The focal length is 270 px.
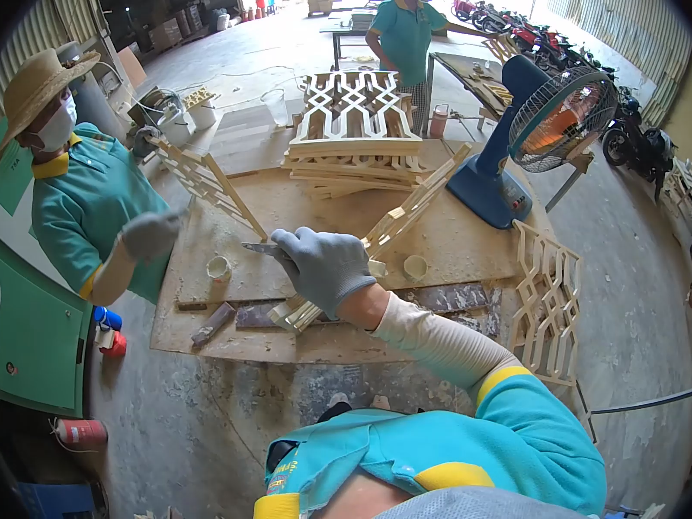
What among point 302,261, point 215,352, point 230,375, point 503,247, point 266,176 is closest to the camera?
point 302,261

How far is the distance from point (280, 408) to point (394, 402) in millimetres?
596

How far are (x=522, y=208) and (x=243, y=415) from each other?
1.572m

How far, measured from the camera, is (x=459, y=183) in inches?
29.67

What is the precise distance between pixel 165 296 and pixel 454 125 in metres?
2.455

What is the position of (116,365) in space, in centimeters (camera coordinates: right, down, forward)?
(-160.7, 72.9, 121.7)

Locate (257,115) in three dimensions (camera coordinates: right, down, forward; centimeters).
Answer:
(-36.1, -58.8, 93.0)

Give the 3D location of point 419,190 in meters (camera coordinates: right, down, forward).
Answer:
(0.118, -0.111, 0.408)

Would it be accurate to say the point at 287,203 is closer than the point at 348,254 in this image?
No

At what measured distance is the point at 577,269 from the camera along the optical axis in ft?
2.050

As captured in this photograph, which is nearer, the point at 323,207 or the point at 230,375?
the point at 323,207

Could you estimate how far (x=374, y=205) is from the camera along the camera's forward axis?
77.4 cm

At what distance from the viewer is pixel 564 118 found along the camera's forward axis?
0.382m

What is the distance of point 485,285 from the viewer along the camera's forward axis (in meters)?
0.643

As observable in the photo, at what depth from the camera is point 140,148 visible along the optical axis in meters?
0.578

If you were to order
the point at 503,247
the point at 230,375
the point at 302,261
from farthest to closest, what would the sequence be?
the point at 230,375, the point at 503,247, the point at 302,261

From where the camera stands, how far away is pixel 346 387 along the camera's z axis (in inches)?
50.24

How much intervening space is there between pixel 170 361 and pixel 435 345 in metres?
1.684

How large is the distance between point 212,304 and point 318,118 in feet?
2.004

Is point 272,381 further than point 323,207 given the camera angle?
Yes

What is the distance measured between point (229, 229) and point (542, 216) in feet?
3.390

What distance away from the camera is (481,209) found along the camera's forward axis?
28.27 inches

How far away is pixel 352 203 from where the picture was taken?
2.524 ft
